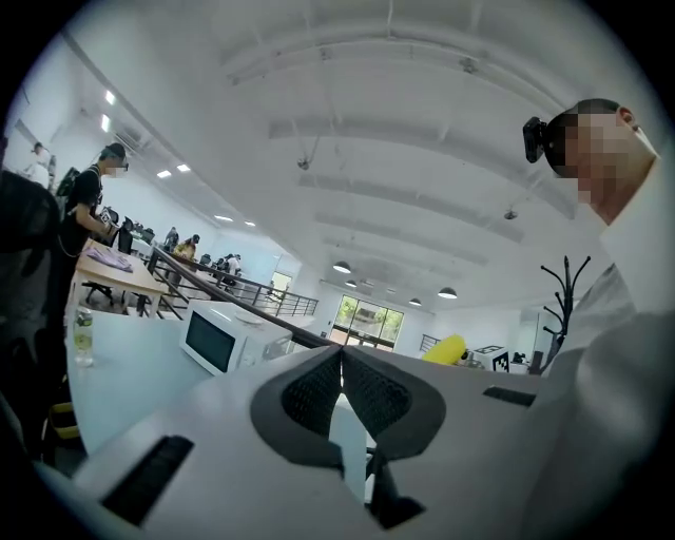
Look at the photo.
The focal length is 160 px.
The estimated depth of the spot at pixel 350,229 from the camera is 492cm.
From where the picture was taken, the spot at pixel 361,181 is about 319cm away.
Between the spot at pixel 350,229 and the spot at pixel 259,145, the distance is 335cm.
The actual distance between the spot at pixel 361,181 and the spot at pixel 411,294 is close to 569cm.
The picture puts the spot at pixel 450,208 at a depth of 289cm.
